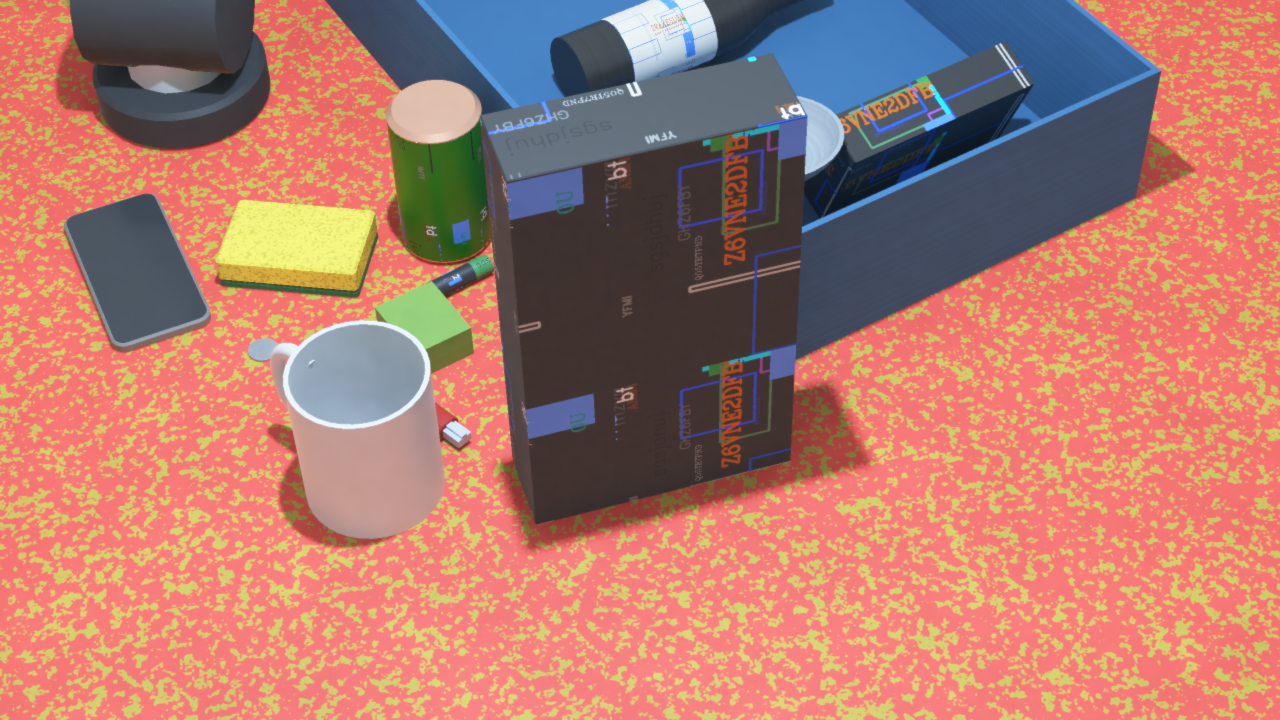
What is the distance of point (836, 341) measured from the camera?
58.51 inches

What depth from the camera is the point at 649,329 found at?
4.199ft

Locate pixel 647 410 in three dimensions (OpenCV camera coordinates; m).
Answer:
(0.005, 0.031, 1.332)

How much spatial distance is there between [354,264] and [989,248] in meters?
0.449

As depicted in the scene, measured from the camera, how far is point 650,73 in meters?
1.640

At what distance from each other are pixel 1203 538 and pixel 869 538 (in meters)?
0.212

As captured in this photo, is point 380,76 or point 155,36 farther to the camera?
point 380,76

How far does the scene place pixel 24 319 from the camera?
151.6 cm

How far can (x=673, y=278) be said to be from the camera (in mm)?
1255

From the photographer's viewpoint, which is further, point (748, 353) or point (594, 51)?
point (594, 51)

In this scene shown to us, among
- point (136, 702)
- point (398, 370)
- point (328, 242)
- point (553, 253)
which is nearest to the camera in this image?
point (553, 253)

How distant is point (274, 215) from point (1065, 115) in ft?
1.850

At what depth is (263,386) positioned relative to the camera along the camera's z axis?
4.814ft

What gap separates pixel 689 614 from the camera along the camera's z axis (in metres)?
1.329

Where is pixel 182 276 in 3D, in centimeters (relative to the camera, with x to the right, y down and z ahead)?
(-32.7, -6.0, 153.0)

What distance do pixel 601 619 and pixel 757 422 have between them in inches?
6.40

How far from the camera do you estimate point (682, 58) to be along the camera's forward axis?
1649 mm
